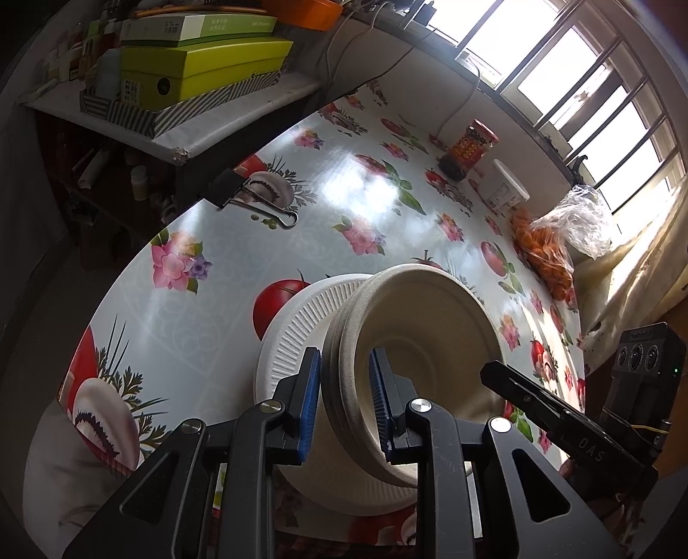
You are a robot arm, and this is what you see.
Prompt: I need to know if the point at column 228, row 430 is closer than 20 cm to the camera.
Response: yes

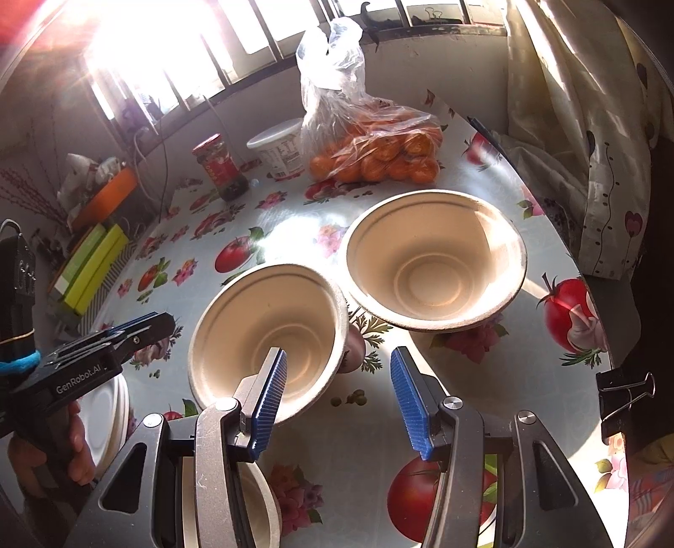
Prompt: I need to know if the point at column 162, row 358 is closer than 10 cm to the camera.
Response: no

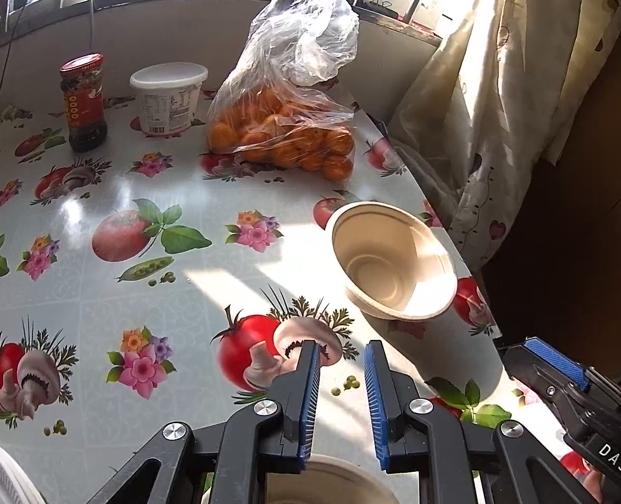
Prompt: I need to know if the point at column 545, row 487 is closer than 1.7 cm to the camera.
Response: no

